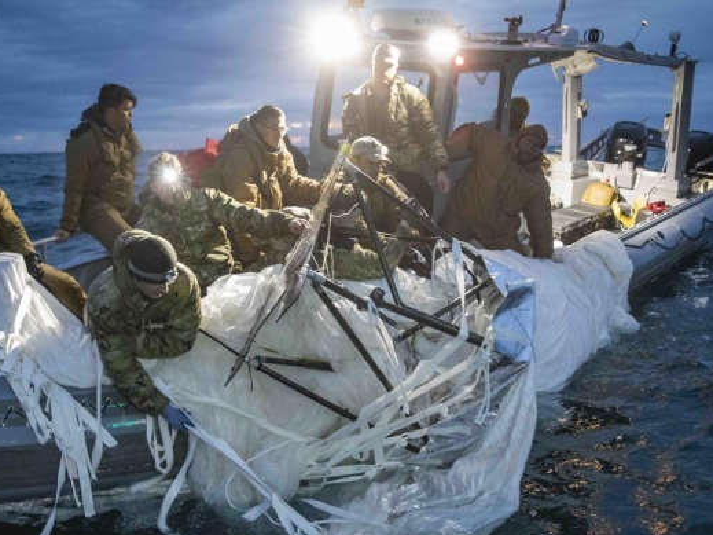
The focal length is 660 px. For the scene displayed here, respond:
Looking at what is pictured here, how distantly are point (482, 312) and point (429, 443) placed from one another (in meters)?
0.92

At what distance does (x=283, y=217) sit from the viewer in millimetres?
4273

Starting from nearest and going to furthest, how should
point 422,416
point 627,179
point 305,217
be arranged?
point 422,416, point 305,217, point 627,179

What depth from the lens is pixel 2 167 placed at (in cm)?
5852

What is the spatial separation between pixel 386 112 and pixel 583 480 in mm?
3394

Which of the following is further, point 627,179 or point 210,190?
point 627,179

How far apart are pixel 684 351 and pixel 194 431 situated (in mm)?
5565

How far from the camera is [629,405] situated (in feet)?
19.0

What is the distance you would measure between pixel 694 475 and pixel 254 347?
10.9ft

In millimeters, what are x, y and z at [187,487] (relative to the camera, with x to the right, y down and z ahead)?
(-1045, 1359, 4057)

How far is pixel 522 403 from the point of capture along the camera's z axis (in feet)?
12.7

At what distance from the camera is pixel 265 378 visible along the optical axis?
408 centimetres

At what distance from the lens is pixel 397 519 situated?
3.72m

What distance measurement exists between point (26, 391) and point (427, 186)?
3925 millimetres

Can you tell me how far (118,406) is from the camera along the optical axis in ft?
12.6

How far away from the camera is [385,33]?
6717 millimetres

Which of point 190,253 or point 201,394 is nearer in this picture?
point 201,394

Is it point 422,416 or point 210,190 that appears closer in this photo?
point 422,416

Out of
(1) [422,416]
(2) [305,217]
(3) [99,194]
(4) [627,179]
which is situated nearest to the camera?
(1) [422,416]

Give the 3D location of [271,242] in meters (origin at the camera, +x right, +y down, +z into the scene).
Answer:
(-0.59, -0.17, 4.54)

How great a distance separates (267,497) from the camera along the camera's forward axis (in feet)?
12.0

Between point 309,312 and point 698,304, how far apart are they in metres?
6.69

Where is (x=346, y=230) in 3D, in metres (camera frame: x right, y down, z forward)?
(-0.07, -0.28, 5.03)
